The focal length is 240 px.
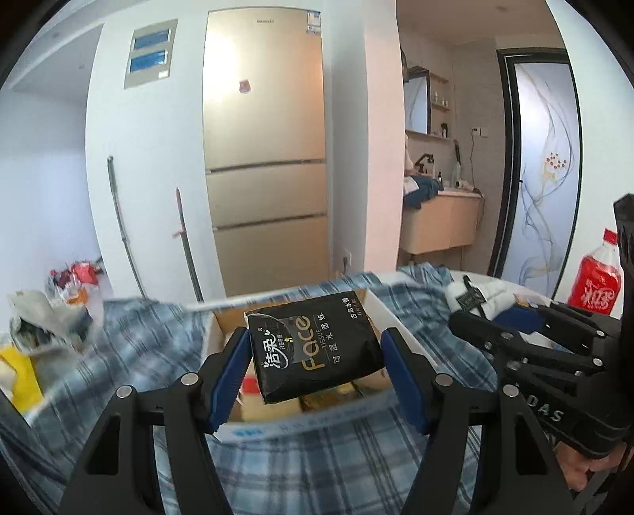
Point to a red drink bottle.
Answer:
[598,285]

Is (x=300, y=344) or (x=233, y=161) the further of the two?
(x=233, y=161)

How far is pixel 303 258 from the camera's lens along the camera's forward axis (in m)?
1.159

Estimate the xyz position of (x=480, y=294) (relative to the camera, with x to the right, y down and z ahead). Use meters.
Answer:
(0.115, 0.019, 0.143)

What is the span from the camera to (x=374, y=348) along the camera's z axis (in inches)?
4.55

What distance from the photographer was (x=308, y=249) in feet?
3.777

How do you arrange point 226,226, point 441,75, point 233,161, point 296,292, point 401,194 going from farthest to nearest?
point 441,75 > point 401,194 > point 226,226 > point 233,161 > point 296,292

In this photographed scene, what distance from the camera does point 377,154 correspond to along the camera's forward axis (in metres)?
1.151

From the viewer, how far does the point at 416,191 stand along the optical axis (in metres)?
1.292

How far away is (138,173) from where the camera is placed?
1.128 metres

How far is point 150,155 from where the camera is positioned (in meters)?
1.114

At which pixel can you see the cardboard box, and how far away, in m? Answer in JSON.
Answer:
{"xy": [277, 429], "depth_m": 0.185}

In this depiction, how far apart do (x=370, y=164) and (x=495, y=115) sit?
136.6 cm

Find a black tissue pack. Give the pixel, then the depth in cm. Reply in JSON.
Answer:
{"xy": [314, 349], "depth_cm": 11.1}

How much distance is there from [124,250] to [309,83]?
150.1 cm

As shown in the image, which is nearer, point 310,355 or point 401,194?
point 310,355

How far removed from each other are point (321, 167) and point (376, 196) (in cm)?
38.1

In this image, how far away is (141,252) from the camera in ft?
4.324

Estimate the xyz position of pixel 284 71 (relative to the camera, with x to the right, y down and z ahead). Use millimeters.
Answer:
(-139, -831, 782)

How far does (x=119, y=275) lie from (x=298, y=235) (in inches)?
53.17
